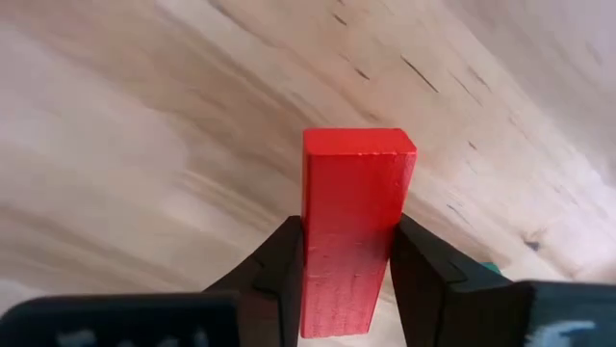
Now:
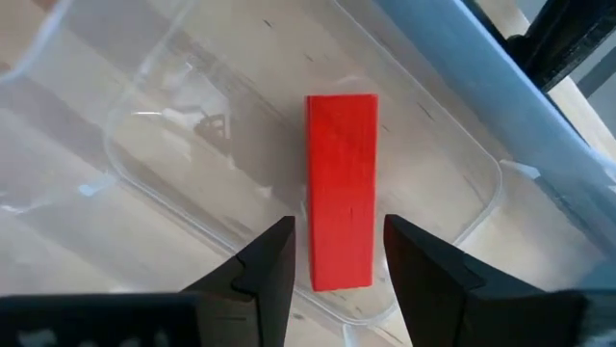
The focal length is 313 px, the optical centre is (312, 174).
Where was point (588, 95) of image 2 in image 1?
out of view
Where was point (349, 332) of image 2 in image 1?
out of view
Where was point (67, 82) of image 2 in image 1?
out of view
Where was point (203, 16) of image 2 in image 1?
out of view
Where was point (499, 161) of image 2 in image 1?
out of view
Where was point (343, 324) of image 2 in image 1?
out of view
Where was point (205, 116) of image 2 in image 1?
out of view
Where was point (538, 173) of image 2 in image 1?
out of view
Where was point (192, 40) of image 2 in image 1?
out of view
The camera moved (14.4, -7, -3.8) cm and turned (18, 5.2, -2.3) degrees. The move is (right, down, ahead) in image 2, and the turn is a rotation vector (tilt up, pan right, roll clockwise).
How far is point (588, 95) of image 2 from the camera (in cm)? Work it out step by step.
Match in image 1: out of view, so can't triangulate
Depth ≈ 15.7 cm
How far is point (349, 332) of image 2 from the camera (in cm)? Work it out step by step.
Match in image 1: out of view, so can't triangulate
Depth ≈ 18.6 cm
